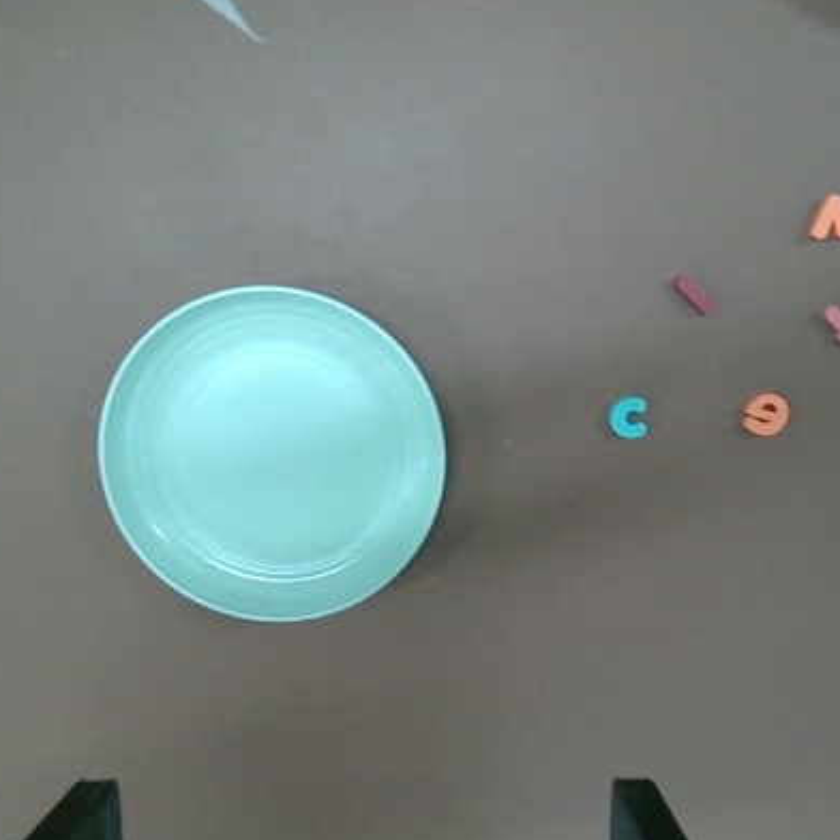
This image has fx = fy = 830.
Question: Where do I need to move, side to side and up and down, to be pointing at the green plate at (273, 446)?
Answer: Needs 0.078 metres left and 0.055 metres up to point at the green plate at (273, 446).

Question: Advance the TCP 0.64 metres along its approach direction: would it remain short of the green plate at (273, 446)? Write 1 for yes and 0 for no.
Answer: 0

